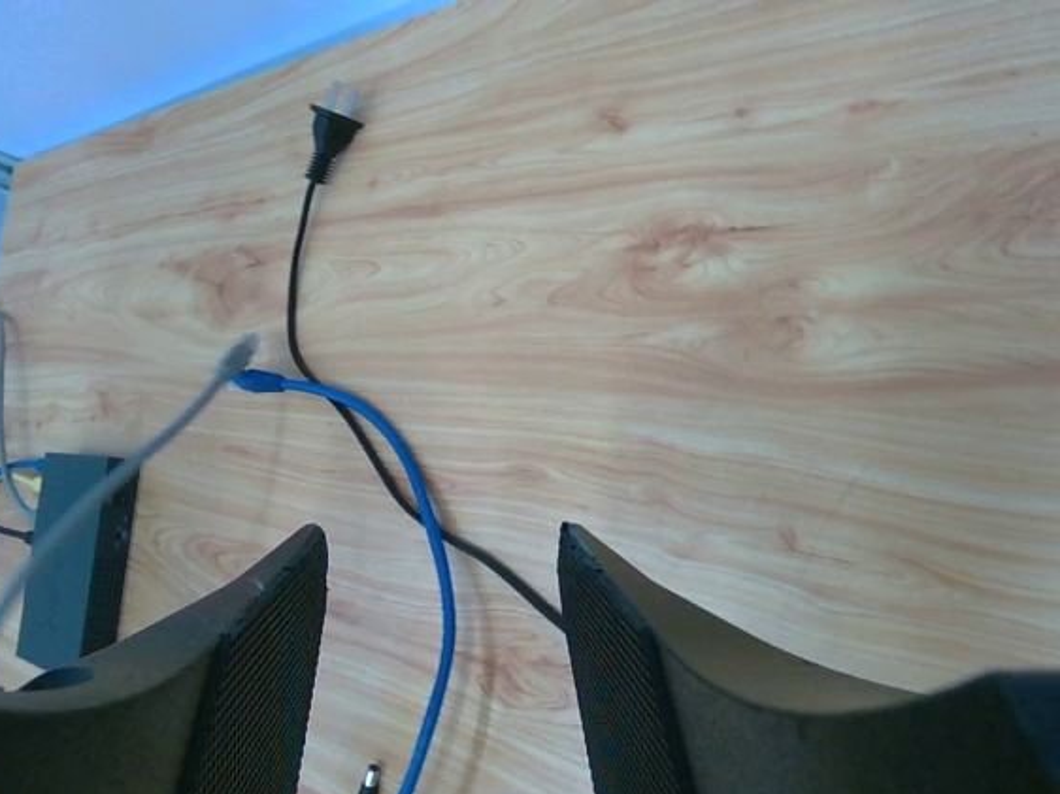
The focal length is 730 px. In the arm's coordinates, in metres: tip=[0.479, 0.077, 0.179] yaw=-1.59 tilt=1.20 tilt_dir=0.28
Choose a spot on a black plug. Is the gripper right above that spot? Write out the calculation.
Black plug: pixel (336, 127)
Where the gripper would land: (704, 581)
Offset right in the picture ≈ -0.180 m
Offset up in the picture ≈ 0.261 m
Picture right, in the arm's axes = (cos(yaw), sin(yaw)) = (cos(-1.59), sin(-1.59)) = (-0.019, -1.000)
Picture up, in the arm's axes = (-sin(yaw), cos(yaw)) = (1.000, -0.019)
Move = offset right × picture right + offset up × picture up = -0.180 × (-0.019, -1.000) + 0.261 × (1.000, -0.019) = (0.264, 0.175) m
Goal = tip + move = (0.479, 0.077) + (0.264, 0.175) = (0.743, 0.252) m
Length of the move = √(0.264² + 0.175²) = 0.317 m
Lined up (within 0.02 m)? 0.317 ≥ 0.02, so no
